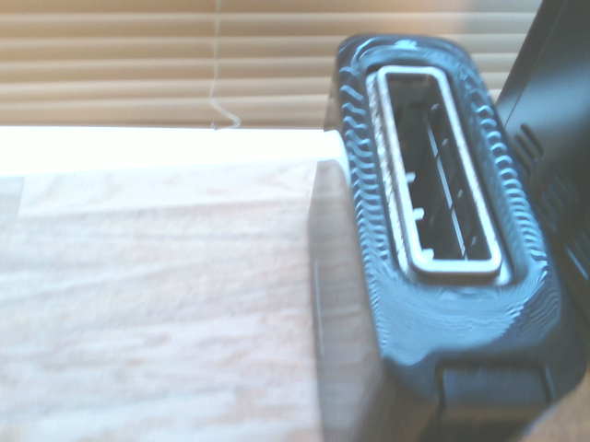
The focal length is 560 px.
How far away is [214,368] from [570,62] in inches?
11.36

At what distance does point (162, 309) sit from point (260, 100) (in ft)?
0.71

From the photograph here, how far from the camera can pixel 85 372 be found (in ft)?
1.13

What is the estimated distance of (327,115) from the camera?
0.33m

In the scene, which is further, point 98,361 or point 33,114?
point 33,114

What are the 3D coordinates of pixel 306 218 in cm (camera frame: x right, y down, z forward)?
(0.8, 0.2, 43.4)

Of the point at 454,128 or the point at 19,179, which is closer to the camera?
the point at 454,128

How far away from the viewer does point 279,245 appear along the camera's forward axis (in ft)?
1.36

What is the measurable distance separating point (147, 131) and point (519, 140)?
29.4 cm

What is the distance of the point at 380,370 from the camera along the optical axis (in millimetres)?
207

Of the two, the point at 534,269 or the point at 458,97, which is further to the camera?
the point at 458,97

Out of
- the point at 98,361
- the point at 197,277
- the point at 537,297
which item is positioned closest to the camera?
the point at 537,297

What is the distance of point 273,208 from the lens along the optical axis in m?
0.43

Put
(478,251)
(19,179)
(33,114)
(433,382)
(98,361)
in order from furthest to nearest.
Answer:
(33,114)
(19,179)
(98,361)
(478,251)
(433,382)

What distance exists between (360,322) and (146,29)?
31.7 cm

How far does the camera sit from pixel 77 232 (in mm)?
404

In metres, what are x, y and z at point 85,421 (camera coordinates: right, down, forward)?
(-0.122, 0.118, 0.326)

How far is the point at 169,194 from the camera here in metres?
0.43

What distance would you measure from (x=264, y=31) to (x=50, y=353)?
0.937ft

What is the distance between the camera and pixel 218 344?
1.187 feet

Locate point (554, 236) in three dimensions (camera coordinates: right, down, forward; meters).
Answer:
(0.175, 0.013, 0.383)

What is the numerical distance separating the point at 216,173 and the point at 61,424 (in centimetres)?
21.2

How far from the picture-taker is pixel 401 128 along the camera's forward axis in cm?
33.9
